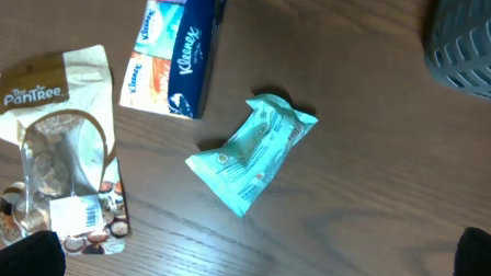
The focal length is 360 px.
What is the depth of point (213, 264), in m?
0.387
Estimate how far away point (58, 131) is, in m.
0.373
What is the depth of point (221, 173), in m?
0.349
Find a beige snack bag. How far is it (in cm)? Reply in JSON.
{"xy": [42, 105], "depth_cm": 35.6}
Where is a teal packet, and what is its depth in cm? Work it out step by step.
Position in the image: (239, 168)
Opposite edges: (212, 190), (293, 110)
Apparent size = sqrt((293 - 212)^2 + (190 - 110)^2) = 114 px
Real size ≈ 11.5 cm
Depth = focal length * real size / apparent size = 360 * 11.5 / 114 = 36.3 cm
